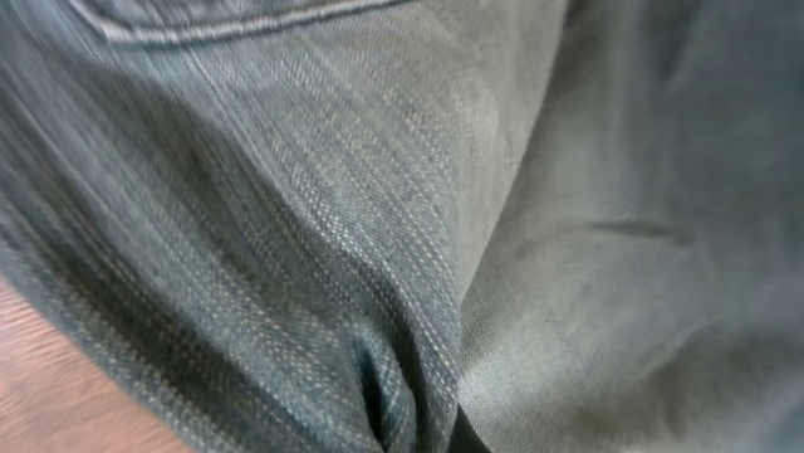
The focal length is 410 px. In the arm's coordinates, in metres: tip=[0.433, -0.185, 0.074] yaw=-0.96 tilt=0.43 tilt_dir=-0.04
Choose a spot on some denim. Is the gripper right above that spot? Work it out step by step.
Denim: pixel (328, 264)
Where the gripper would land: (351, 298)
Offset right in the picture ≈ -0.008 m
Offset up in the picture ≈ 0.013 m
Picture right, in the arm's axes = (cos(yaw), sin(yaw)) = (cos(-0.96), sin(-0.96)) = (0.574, -0.819)
Picture up, in the arm's axes = (-sin(yaw), cos(yaw)) = (0.819, 0.574)
Move = offset right × picture right + offset up × picture up = -0.008 × (0.574, -0.819) + 0.013 × (0.819, 0.574) = (0.006, 0.014) m
Target = tip + move = (0.433, -0.185) + (0.006, 0.014) = (0.439, -0.171) m
Distance to move = √(0.006² + 0.014²) = 0.015 m
Lined up (within 0.02 m)? 0.015 < 0.02, so yes
